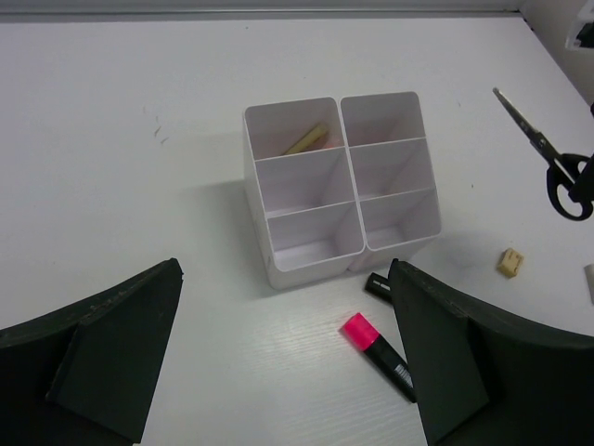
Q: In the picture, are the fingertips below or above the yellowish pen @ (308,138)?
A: Below
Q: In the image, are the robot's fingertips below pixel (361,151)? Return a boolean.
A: True
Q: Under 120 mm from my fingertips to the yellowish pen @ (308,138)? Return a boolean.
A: False
